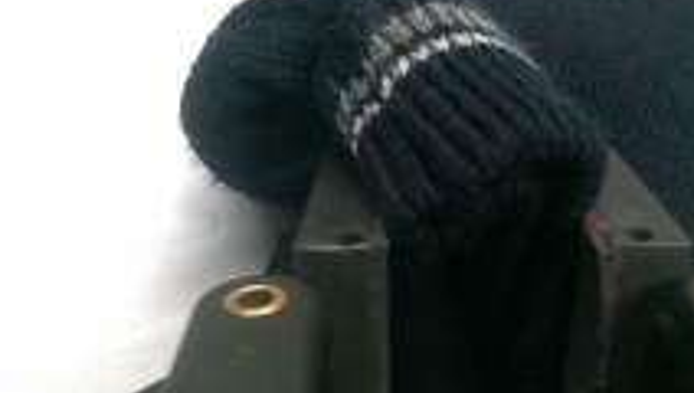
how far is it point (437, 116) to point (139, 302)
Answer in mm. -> 75
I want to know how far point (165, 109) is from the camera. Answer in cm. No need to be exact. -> 15
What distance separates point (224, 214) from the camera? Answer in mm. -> 145
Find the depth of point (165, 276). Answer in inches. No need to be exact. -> 6
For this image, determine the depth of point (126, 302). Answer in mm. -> 138
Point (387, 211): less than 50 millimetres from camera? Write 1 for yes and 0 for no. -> 0
